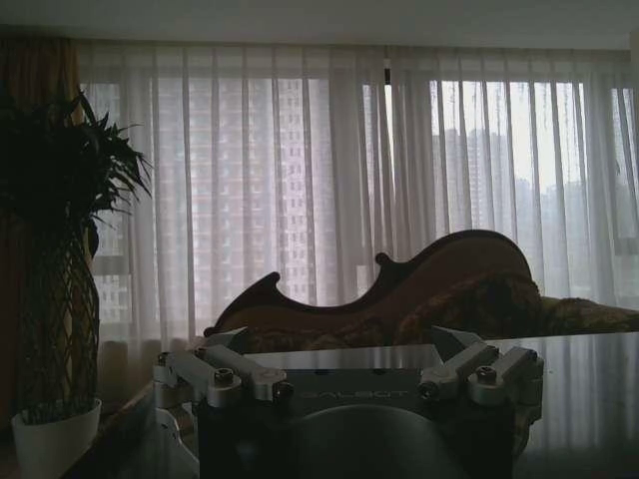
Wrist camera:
Could you estimate how far the point at (416, 83) is from the camera? -> Approx. 2.67 metres.
Between the point at (61, 159) and the point at (289, 228), which is further from where the shot was taken? -> The point at (289, 228).
Depth to the point at (229, 54), please. -> Approx. 2.51 metres.
Checking: how far is the point at (235, 194) from my camera right now? -> Approx. 2.49 metres.
